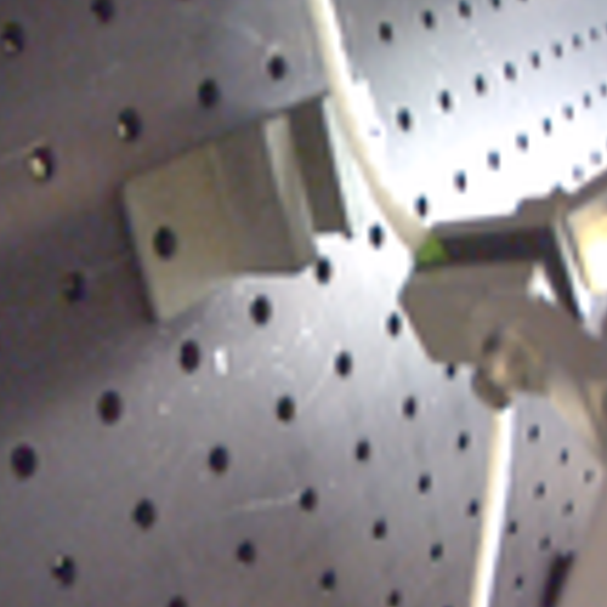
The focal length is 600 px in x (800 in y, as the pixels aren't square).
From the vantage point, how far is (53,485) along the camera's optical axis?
140 millimetres

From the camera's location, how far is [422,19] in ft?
0.706

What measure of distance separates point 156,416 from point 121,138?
60 mm

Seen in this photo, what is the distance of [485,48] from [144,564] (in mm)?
195

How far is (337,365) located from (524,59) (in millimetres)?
142

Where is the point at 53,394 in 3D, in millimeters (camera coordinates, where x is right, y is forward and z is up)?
(-62, 140, -17)

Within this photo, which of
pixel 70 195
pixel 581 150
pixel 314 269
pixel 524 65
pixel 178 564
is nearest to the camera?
pixel 70 195

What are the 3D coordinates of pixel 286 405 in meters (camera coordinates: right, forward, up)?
(-0.005, 0.187, -0.024)

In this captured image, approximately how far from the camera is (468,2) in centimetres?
22.5

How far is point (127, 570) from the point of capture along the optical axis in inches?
6.01

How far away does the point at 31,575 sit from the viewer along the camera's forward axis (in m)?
0.137

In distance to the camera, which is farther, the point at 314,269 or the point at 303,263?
the point at 314,269

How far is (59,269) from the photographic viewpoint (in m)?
0.139

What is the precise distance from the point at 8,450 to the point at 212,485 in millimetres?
59

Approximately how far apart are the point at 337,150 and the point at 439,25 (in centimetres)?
9.3

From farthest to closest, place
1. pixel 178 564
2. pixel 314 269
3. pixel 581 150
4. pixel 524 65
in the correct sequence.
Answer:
pixel 581 150 > pixel 524 65 > pixel 314 269 > pixel 178 564

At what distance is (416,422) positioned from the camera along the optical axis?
0.216 m

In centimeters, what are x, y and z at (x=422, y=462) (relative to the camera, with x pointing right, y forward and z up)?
(4.5, 21.9, -4.5)

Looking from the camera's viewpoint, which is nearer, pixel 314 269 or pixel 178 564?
pixel 178 564

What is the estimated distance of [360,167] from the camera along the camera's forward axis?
0.141 meters

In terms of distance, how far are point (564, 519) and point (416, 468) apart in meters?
0.127

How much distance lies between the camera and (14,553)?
13.4 cm

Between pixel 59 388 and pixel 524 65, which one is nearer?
pixel 59 388
